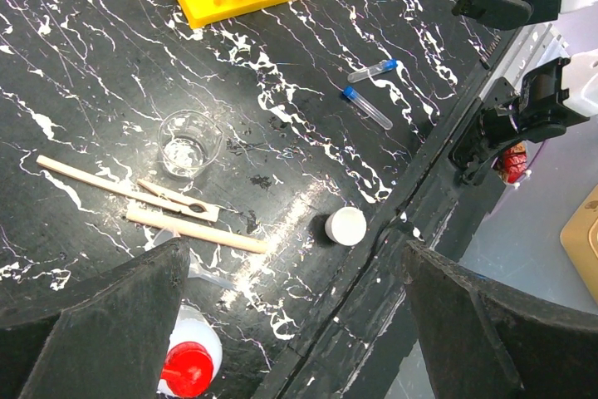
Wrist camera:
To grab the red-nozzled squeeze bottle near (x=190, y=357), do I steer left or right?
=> Confirmed: left.
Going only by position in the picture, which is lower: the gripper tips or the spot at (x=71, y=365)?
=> The spot at (x=71, y=365) is lower in the picture.
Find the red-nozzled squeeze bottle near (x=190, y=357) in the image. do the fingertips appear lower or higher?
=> In the image, the fingertips appear higher than the red-nozzled squeeze bottle near (x=190, y=357).
